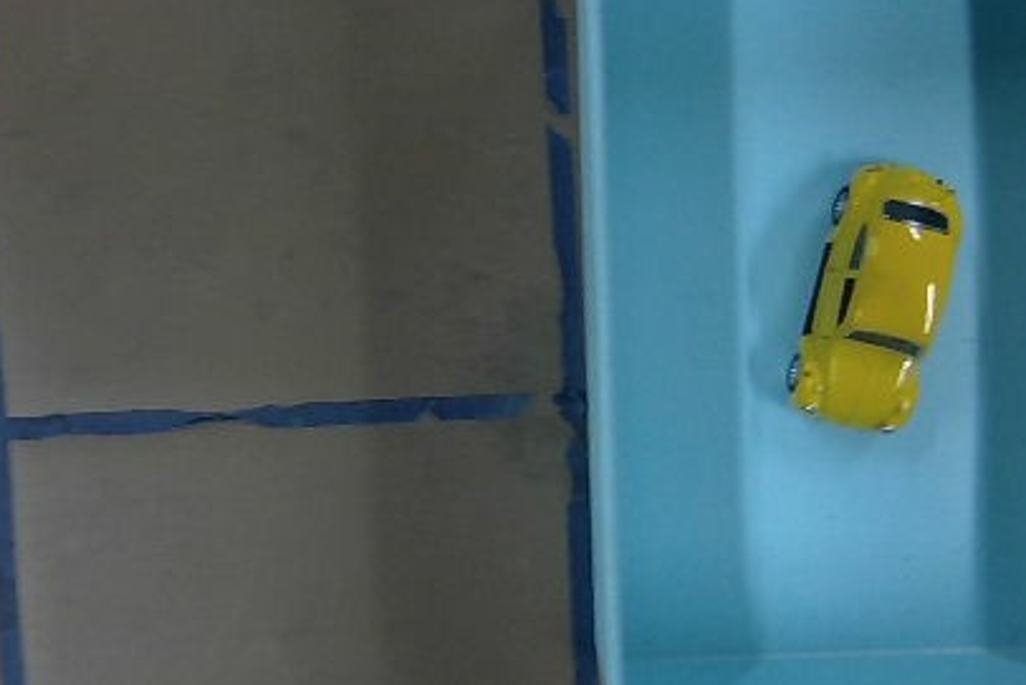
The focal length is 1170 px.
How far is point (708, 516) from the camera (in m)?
0.480
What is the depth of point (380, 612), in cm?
48.6
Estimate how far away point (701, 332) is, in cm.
47.6
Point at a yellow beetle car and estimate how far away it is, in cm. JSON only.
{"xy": [870, 294], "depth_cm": 44.1}
